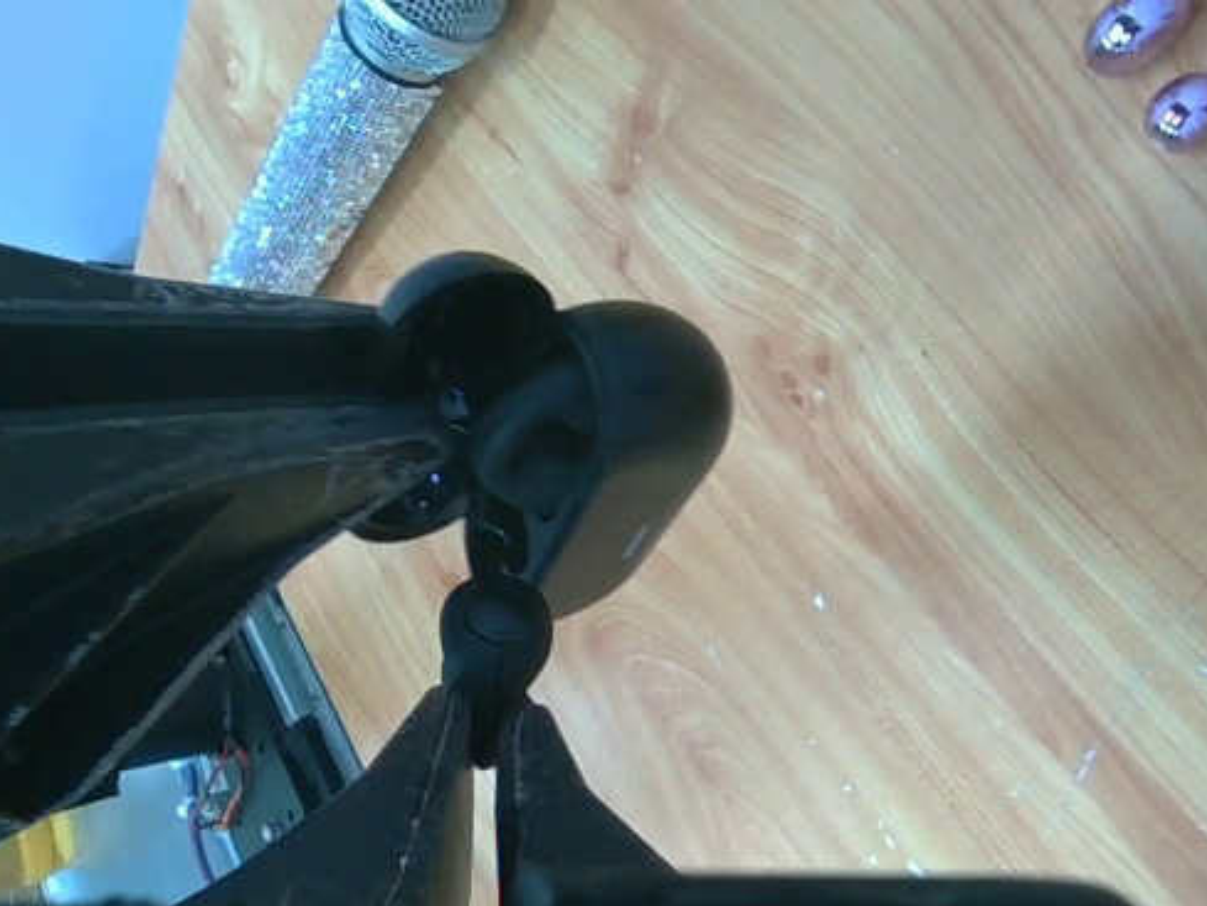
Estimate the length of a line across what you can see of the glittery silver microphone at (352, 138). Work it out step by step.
Physical size ≈ 3.9 cm
Edge pixels: (294, 98), (394, 167)
Size in the image = √((394 − 294)² + (167 − 98)²) = 121 px
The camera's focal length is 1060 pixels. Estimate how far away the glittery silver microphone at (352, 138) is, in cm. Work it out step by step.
Distance = focal length × physical size / size in the image = 1060 × 3.9 / 121 = 34.2 cm
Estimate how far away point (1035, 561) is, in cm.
22.3
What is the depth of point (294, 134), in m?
0.37
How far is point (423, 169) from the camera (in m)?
0.38
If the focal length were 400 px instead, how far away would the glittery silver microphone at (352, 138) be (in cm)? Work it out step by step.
Distance = focal length × physical size / size in the image = 400 × 3.9 / 121 = 12.9 cm
